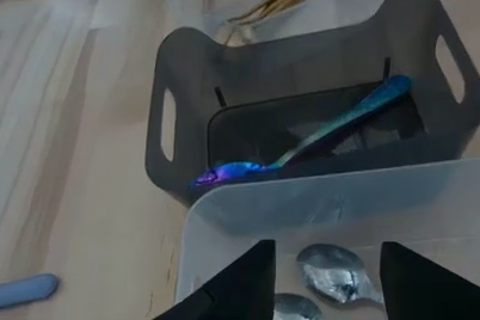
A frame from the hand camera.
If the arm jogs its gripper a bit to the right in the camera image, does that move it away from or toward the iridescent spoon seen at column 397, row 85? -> Toward.
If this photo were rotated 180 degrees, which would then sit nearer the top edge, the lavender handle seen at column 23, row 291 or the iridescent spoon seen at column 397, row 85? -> The lavender handle.
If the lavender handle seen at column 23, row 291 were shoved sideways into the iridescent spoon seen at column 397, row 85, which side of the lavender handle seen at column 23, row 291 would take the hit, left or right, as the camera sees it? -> Right.
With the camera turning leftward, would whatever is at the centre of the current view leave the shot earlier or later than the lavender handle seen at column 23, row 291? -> Earlier.
